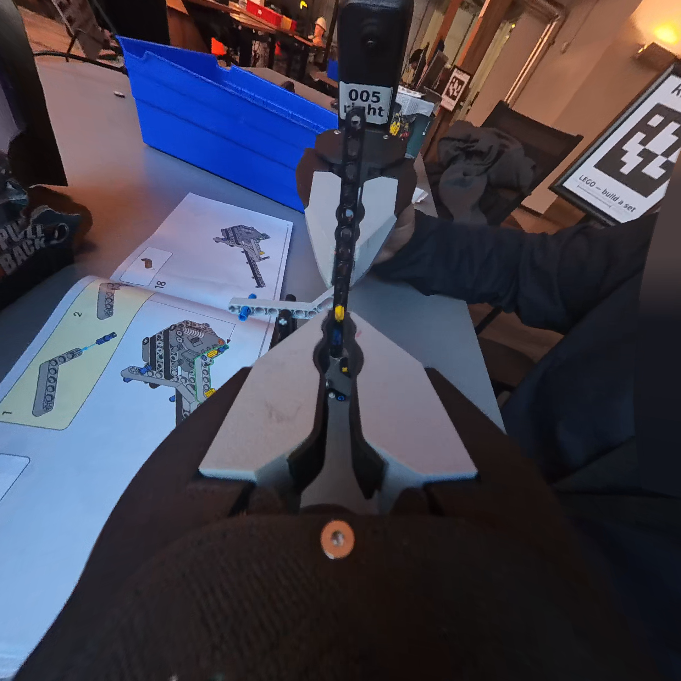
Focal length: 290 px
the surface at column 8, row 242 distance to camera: 16.8 centimeters
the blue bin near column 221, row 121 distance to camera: 35.0 centimeters
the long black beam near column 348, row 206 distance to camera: 12.2 centimeters
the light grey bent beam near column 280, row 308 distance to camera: 17.4 centimeters
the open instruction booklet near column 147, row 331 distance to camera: 18.2 centimeters
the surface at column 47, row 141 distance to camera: 24.2 centimeters
